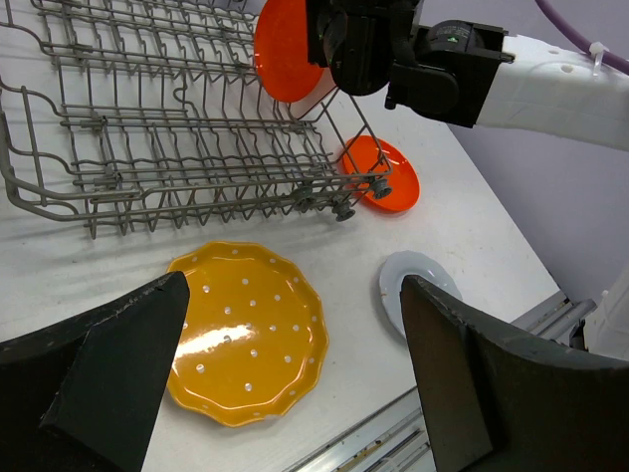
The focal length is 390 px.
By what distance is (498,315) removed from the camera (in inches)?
24.85

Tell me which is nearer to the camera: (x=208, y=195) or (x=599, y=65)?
(x=599, y=65)

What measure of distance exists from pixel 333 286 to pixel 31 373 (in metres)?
0.45

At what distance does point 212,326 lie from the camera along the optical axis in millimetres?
403

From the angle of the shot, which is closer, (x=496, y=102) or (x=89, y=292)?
(x=496, y=102)

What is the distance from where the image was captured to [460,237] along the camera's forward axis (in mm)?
686

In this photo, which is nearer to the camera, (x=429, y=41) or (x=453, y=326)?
(x=453, y=326)

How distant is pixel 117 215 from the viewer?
390mm

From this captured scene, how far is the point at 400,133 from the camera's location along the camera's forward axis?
761 millimetres

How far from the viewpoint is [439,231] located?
0.67m

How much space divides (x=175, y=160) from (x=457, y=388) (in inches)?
18.06

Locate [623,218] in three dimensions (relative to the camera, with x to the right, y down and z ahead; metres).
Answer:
(0.548, -0.031, 0.697)

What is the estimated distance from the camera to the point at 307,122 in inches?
25.11

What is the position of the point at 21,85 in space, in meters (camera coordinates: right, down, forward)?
(-0.339, -0.174, 0.440)

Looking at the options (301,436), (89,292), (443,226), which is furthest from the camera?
(443,226)

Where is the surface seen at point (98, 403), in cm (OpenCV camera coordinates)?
(-4.9, 3.8, 8.7)

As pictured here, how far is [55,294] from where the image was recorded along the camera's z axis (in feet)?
1.17

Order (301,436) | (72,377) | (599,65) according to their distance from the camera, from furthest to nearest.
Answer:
(301,436) → (599,65) → (72,377)

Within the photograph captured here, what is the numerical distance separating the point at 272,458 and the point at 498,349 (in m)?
0.36

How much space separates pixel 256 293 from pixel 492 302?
409 mm

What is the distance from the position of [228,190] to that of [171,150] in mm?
87

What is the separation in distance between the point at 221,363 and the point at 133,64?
0.42 m

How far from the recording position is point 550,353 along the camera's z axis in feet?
0.24
